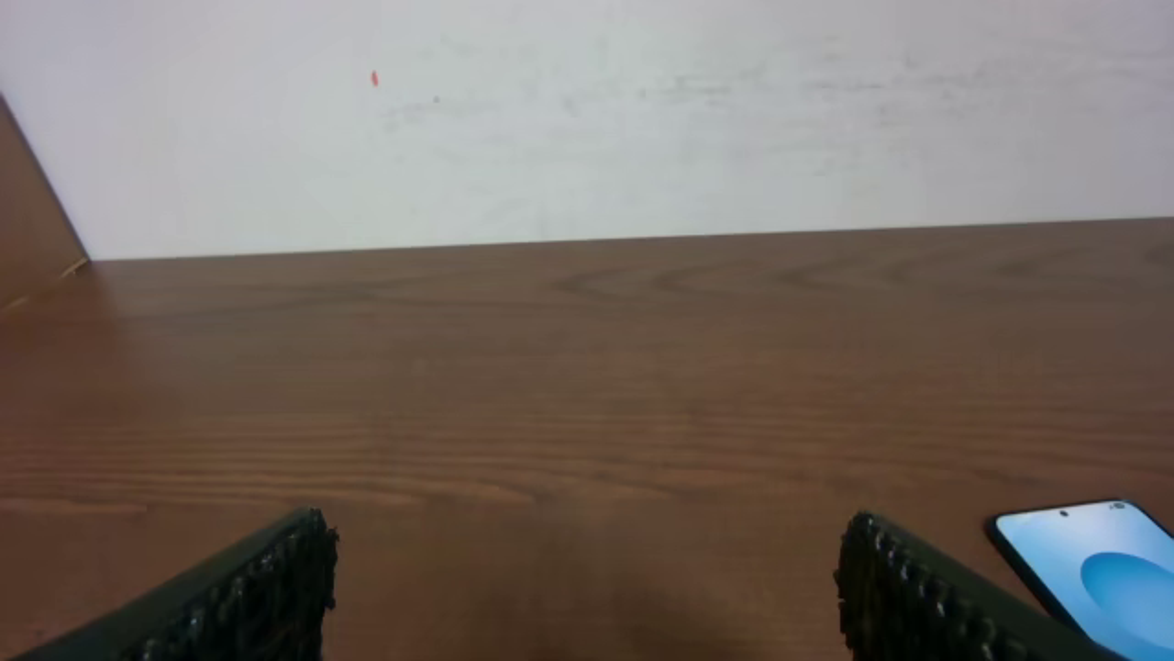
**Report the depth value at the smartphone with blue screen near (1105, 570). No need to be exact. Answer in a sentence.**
Looking through the camera, the smartphone with blue screen near (1105, 570) is about 26 centimeters away.

